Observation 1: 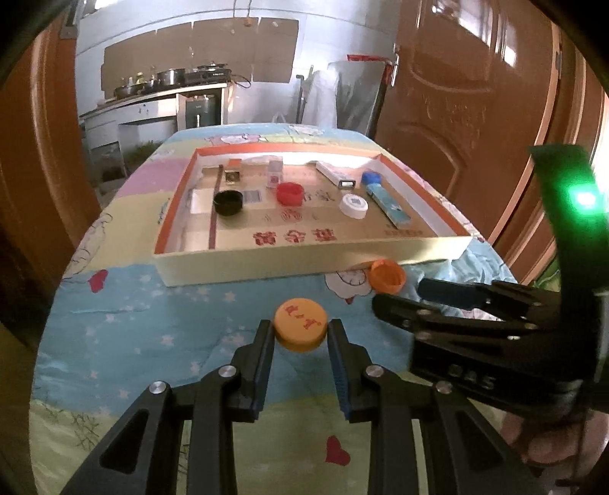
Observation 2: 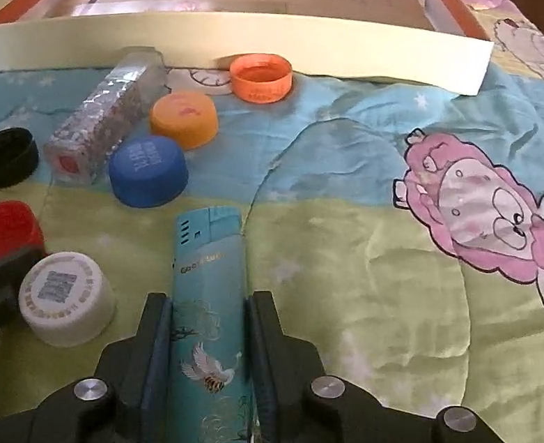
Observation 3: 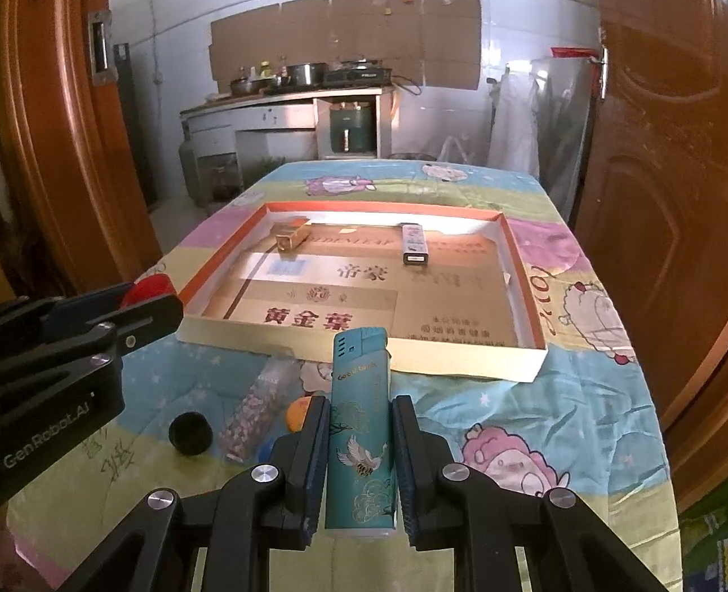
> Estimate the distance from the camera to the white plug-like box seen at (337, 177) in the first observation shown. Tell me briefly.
Depth: 29.2 centimeters.
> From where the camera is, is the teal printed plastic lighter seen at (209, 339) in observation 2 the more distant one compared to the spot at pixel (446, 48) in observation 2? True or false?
False
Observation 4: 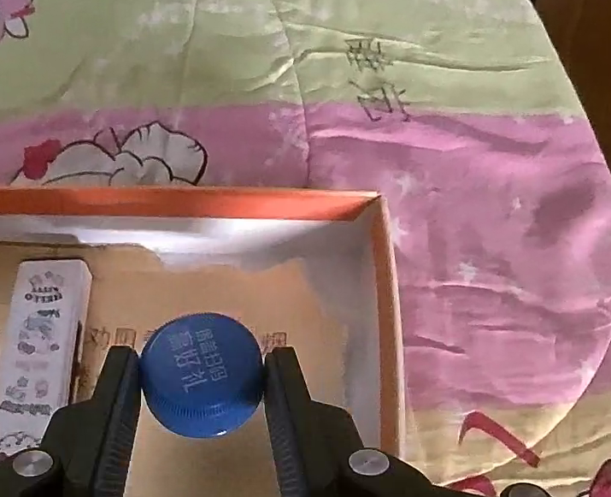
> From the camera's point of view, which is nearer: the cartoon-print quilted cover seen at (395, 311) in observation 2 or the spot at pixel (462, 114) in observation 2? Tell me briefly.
It's the cartoon-print quilted cover seen at (395, 311) in observation 2.
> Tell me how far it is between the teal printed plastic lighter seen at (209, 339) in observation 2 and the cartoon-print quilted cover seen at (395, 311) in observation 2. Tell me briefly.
Looks like 5.9 centimeters.
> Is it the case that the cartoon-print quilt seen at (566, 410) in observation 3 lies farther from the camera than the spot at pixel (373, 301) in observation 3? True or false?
False
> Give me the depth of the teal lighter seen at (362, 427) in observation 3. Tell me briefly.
About 11.1 centimeters from the camera.
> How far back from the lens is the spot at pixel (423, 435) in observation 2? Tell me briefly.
Estimated at 7.2 centimeters.
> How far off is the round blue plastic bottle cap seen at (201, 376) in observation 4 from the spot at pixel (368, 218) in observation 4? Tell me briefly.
~7.0 centimeters
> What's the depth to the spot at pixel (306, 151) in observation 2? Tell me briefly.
17.7 centimeters from the camera.
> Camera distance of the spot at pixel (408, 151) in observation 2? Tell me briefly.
It's roughly 18.0 centimeters from the lens.
